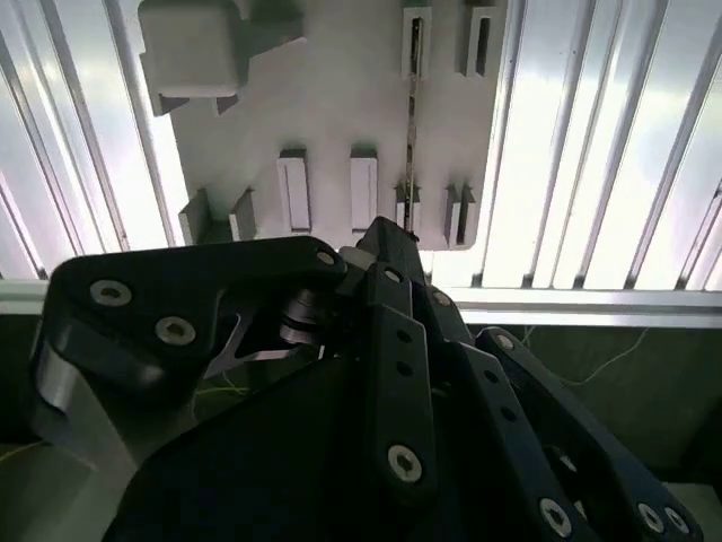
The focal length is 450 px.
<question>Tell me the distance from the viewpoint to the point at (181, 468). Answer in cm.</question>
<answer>~5.8 cm</answer>
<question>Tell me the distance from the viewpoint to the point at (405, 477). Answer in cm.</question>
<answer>~6.3 cm</answer>
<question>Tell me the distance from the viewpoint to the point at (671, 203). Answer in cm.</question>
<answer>~31.3 cm</answer>
